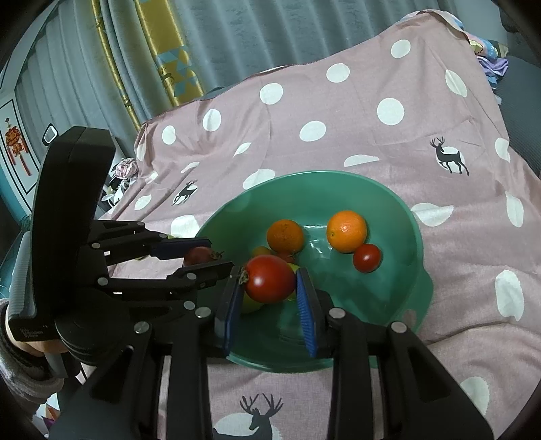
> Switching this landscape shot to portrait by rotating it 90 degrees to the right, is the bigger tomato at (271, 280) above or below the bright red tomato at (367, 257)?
above
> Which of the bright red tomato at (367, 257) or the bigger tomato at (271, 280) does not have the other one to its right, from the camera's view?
the bright red tomato
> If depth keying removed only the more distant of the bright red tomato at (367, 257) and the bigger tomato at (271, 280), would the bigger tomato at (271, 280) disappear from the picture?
no
